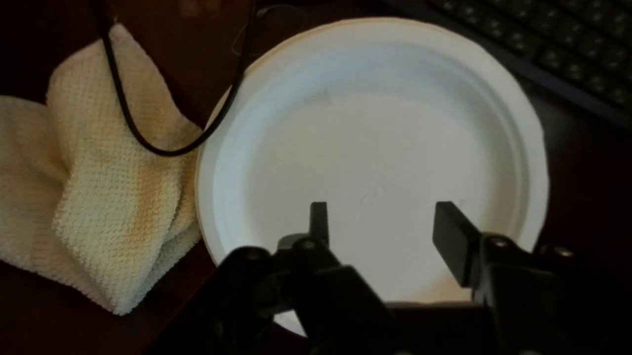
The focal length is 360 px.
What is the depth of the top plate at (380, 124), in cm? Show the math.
True size ~ 23.5 cm
Opposite edges: (225, 121), (547, 193)
Size in pixels = sqrt((547 - 225)**2 + (193 - 121)**2) = 330 px
Depth = focal length * true size / size in pixels = 360 * 23.5 / 330 = 25.6 cm
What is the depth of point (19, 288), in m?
0.314
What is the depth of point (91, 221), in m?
0.245
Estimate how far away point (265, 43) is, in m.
0.261
